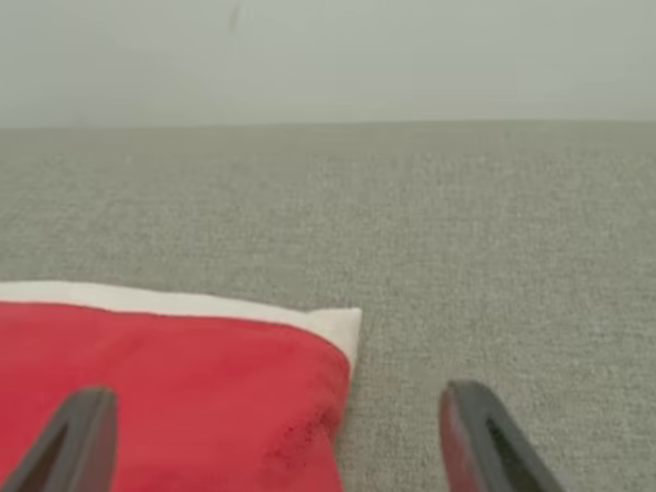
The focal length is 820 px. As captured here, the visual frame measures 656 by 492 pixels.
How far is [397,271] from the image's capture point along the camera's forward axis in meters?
0.273

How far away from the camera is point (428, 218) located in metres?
0.303

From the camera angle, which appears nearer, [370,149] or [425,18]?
[370,149]

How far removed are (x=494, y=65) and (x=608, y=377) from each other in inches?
12.95

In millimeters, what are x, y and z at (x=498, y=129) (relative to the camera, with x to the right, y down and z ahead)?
(76, -51, 377)

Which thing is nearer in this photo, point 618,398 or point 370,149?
point 618,398

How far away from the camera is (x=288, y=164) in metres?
0.353

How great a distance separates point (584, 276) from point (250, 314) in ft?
0.388

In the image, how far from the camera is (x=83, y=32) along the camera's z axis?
540 millimetres

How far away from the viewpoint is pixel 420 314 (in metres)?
0.253

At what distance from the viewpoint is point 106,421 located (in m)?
0.101

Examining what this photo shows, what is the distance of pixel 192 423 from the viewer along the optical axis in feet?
0.574

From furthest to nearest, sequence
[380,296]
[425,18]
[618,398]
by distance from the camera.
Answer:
1. [425,18]
2. [380,296]
3. [618,398]

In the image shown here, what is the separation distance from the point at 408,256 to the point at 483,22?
0.272 m

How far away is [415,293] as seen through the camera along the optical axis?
262 millimetres

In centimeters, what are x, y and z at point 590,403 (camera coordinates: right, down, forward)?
(7.2, 4.3, 21.9)

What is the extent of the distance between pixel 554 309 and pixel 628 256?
0.136 ft

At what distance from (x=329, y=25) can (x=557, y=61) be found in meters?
0.139

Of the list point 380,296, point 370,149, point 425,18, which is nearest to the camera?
point 380,296

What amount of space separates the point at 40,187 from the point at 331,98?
0.243 meters

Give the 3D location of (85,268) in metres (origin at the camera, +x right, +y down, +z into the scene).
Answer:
(-0.085, 0.008, 0.284)

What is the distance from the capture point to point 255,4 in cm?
51.9
